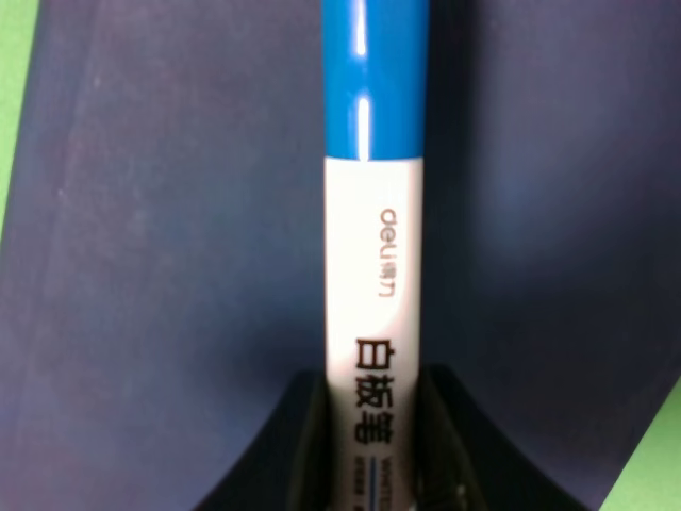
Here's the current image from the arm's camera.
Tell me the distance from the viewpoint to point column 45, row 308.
0.160 metres.

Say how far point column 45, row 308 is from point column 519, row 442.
0.122 metres.

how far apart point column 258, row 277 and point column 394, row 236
0.064 metres.

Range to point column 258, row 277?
0.154 metres.

